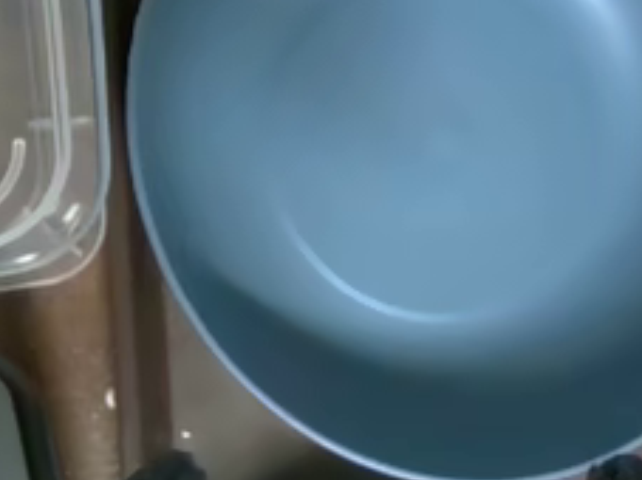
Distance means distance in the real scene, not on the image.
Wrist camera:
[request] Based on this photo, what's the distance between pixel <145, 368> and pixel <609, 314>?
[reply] About 14.4 centimeters.
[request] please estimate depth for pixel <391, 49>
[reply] About 29.8 centimeters.
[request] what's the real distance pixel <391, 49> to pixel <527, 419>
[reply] About 12.4 centimeters.
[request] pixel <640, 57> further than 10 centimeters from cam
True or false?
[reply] True.
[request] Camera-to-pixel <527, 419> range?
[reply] About 26.7 centimeters.
